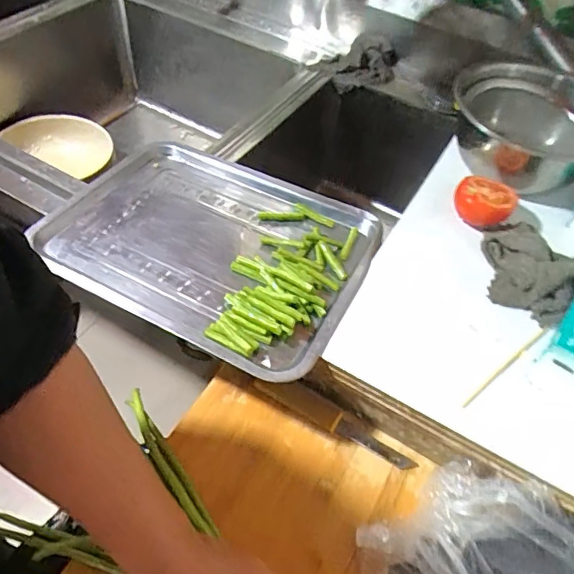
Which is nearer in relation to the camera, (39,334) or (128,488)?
(39,334)

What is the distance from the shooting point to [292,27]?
2.869ft

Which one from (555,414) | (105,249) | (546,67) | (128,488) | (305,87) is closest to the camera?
(128,488)

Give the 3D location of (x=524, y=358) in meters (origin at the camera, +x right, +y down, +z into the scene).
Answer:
(0.228, 0.069, 0.471)

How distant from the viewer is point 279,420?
1.651ft

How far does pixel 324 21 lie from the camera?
0.890 m

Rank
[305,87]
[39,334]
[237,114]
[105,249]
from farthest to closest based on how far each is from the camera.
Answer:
[237,114]
[305,87]
[105,249]
[39,334]

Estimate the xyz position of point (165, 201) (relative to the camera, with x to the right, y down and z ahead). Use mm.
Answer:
(-151, -106, 608)

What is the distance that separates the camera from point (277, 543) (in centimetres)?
45.2

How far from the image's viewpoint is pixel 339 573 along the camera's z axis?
17.37 inches

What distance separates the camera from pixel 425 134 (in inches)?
33.09

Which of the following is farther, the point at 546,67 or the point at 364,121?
the point at 364,121

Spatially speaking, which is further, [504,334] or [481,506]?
[504,334]

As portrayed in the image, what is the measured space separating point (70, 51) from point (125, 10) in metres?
0.151

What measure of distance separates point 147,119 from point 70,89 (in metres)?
0.168

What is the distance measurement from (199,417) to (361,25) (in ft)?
2.180

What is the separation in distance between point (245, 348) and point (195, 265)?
13.1cm

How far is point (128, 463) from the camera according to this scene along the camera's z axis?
0.341m

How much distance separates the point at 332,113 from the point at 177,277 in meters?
0.566

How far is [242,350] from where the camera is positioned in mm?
456

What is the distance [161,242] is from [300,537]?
33.8cm

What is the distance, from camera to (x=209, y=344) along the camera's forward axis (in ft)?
1.486

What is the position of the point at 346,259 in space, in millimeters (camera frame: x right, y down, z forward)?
(67, -31, 554)
